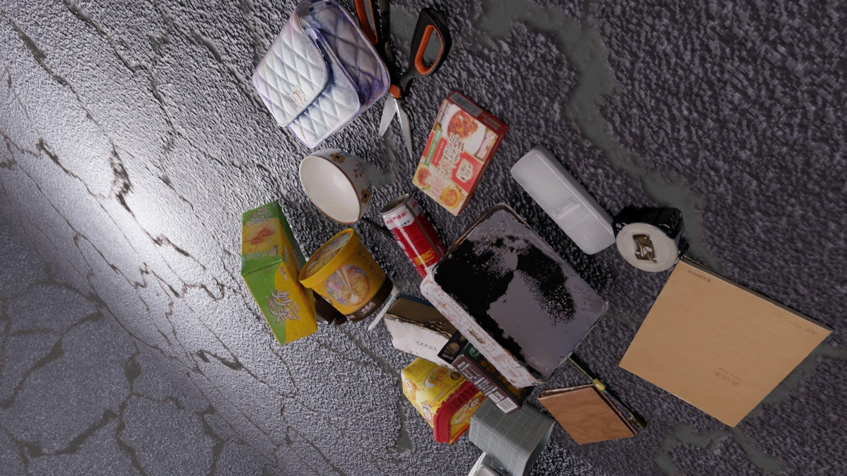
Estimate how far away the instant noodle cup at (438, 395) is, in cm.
103.0
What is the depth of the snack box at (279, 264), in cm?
102.9
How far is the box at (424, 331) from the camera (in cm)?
97.6
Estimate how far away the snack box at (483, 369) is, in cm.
84.1
